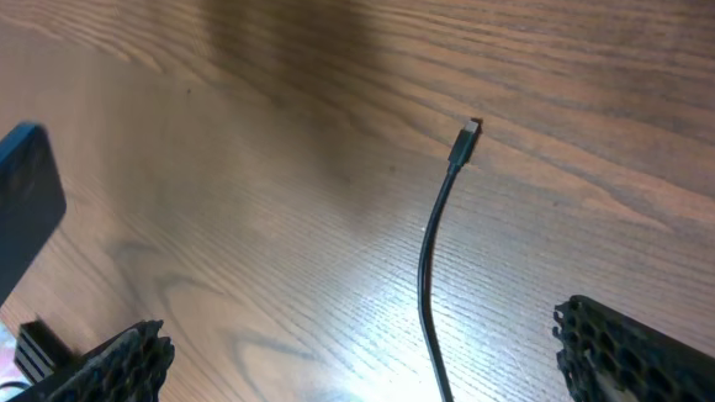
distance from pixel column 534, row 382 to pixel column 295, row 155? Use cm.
A string stretched from pixel column 534, row 382 to pixel column 295, row 155 would measure 23.4 centimetres.
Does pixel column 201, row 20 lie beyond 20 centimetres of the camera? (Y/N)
Y
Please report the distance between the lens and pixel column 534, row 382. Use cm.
Along the camera's viewing axis, pixel column 534, row 382 is 24.6 centimetres out.
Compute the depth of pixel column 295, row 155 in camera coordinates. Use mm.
The camera is separated from pixel column 295, row 155 by 331 millimetres.
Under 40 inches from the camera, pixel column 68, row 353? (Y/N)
Y
